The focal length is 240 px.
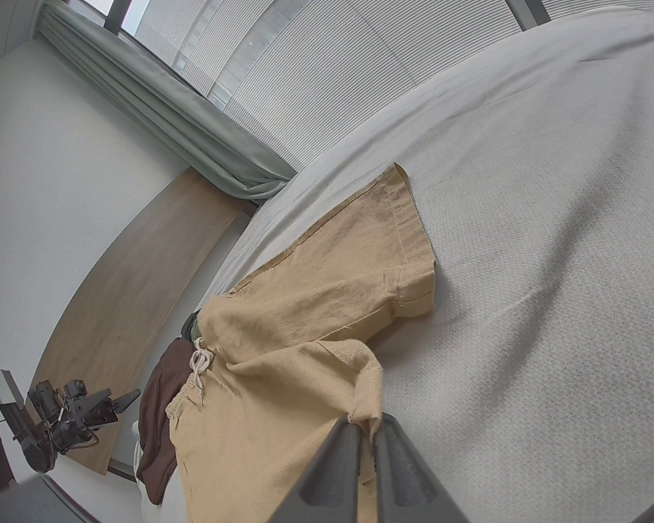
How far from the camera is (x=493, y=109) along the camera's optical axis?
225mm

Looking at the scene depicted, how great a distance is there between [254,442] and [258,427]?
1.3 centimetres

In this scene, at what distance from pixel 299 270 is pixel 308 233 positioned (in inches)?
3.86

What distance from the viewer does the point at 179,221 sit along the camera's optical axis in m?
1.096

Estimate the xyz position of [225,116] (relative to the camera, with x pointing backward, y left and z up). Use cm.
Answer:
(-108.7, 52.8, 73.3)

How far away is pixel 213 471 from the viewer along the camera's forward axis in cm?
17.6

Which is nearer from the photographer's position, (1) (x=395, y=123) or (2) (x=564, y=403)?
(2) (x=564, y=403)

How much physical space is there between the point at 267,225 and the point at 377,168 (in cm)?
51.4

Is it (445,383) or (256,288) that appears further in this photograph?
(256,288)

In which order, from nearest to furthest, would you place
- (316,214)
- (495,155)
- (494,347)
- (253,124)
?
(494,347), (495,155), (316,214), (253,124)

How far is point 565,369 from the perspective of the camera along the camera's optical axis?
5.7cm

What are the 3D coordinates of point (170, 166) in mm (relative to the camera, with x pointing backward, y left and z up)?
(-1177, 873, 535)

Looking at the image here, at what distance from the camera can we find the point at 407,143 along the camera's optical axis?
34.3 centimetres

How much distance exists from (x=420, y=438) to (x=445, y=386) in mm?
28

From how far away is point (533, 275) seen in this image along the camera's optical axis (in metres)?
0.089

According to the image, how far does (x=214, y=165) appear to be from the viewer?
1.169 meters

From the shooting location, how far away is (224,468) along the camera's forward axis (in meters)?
0.166

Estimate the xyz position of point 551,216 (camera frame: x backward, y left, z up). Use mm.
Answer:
(-98, -126, 30)

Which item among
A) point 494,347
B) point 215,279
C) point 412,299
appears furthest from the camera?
point 215,279

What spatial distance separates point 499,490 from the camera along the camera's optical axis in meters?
0.047

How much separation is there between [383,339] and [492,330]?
68 mm

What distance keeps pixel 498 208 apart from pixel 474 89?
35.0 cm

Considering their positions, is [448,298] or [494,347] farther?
[448,298]
